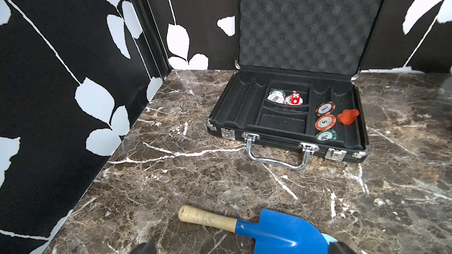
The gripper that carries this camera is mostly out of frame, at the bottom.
Prompt: How far does the blue shovel at (292, 245) sit to either side of the jaws? Answer in cm. Digits only. Positive means left.
Response: -6.6

Prompt: Point the gripper at the black case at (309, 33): going by the camera picture, up or down?
Response: up

Prompt: Tell me the distance from the viewpoint to the blue shovel at (292, 245). Answer in cm. Digits only.
Response: 23.1

